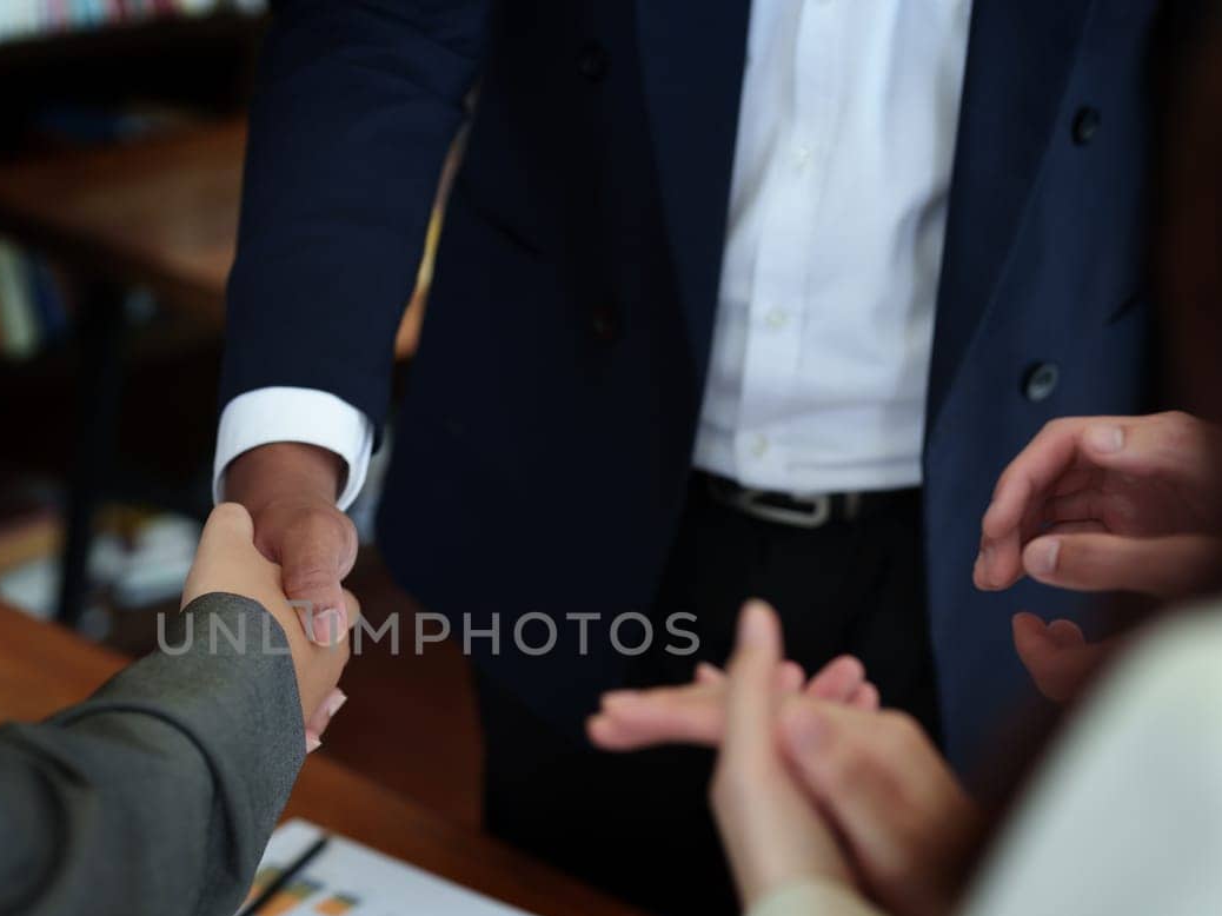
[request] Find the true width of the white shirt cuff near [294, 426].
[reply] 0.3 feet.
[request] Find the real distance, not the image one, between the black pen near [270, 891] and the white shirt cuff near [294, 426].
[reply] 0.9 feet.
